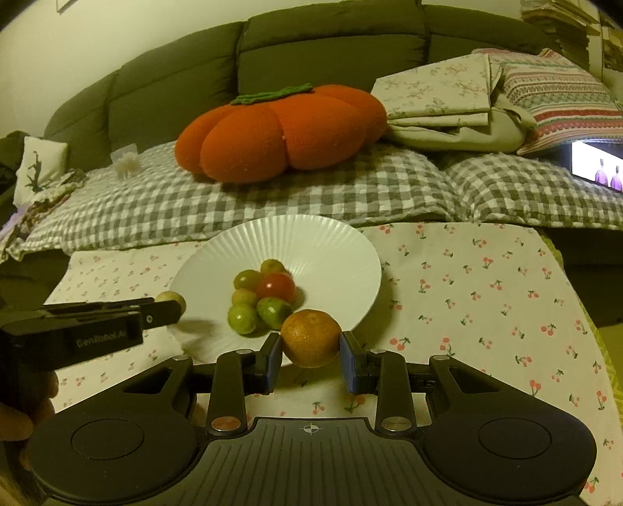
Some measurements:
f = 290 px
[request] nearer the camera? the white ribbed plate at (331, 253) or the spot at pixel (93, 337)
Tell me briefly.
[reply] Closer: the spot at pixel (93, 337)
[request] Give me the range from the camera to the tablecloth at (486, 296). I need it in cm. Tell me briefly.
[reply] 25.7 centimetres from the camera.
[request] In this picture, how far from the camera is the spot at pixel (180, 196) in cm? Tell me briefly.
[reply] Maybe 42.3 centimetres.
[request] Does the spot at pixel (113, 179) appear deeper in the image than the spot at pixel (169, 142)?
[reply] Nope
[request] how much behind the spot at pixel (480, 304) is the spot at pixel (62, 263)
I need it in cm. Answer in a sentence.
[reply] The spot at pixel (62, 263) sits 23.6 centimetres further back.
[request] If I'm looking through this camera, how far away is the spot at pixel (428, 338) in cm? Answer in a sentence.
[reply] It's about 23.6 centimetres away.
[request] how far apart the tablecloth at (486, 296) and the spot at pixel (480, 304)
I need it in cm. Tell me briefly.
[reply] Best guess: 1.5 centimetres.
